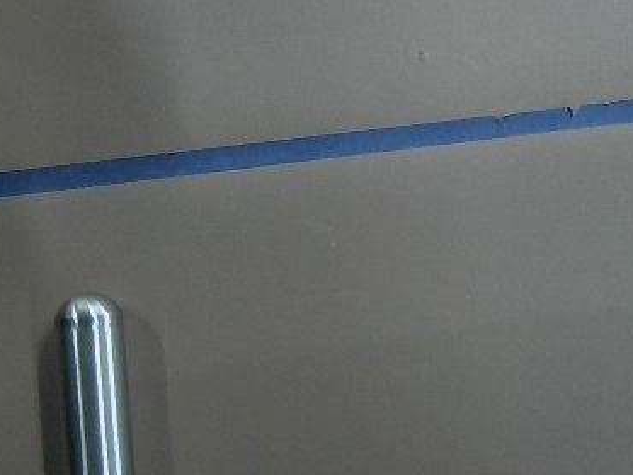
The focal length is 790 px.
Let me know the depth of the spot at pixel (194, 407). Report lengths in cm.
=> 32 cm
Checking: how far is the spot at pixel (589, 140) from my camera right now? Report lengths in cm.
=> 32 cm
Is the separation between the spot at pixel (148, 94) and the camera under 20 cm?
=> Nope
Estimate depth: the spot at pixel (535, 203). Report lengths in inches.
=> 13 in
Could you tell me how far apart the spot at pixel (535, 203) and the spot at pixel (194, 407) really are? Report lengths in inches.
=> 6 in
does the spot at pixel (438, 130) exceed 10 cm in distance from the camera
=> Yep
